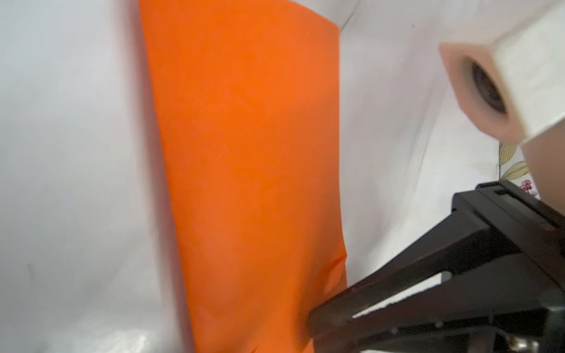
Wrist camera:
1. Depth of pixel (x=56, y=123) from the viewer? I need it in meters. Tell me briefly.
The distance from the camera to pixel (x=56, y=123) is 0.07m.
2. I need to know if pixel (x=535, y=246) is closer than 0.06m to the camera.
nope
3. Pixel (x=465, y=267) vs pixel (x=144, y=107), which is nearer the lens? Tell me briefly.
Between pixel (x=465, y=267) and pixel (x=144, y=107), the one that comes first in depth is pixel (x=144, y=107).
4. Pixel (x=98, y=315) — depth? I need it in meters. Tell me briefly.
Pixel (x=98, y=315) appears at a camera distance of 0.08m.
5. What is the depth value of pixel (x=19, y=224)? I need it in meters. Tell me briefly.
The estimated depth of pixel (x=19, y=224) from the camera is 0.07m.
6. depth of pixel (x=65, y=159)
I need it in meters. Tell me briefly.
Along the camera's viewing axis, pixel (x=65, y=159) is 0.07m out.
